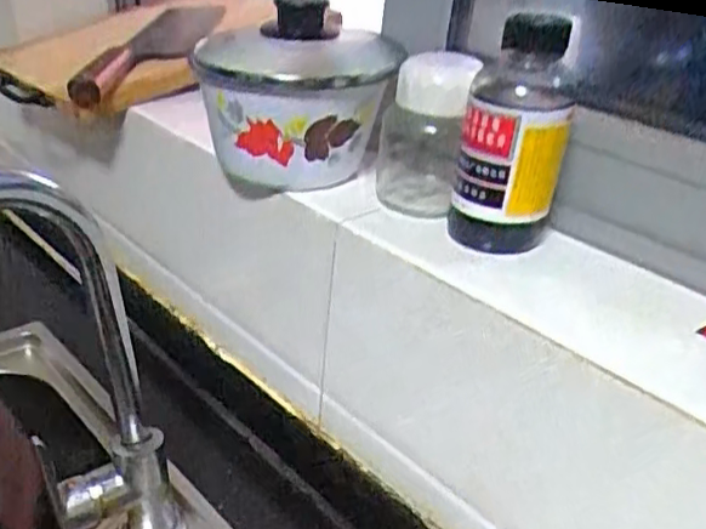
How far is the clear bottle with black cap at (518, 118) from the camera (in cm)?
48.3
